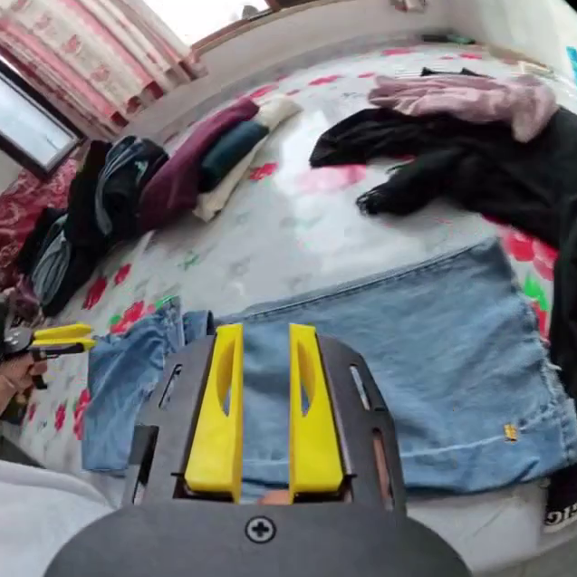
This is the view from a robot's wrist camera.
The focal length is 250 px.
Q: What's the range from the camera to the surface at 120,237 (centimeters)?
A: around 78.9 centimeters
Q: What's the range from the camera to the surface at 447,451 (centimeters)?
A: around 20.0 centimeters
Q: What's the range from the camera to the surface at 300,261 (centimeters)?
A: around 44.6 centimeters
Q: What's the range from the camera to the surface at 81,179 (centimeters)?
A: around 64.2 centimeters
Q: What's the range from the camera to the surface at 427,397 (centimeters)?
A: around 25.1 centimeters
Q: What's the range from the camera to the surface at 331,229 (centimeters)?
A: around 46.2 centimeters
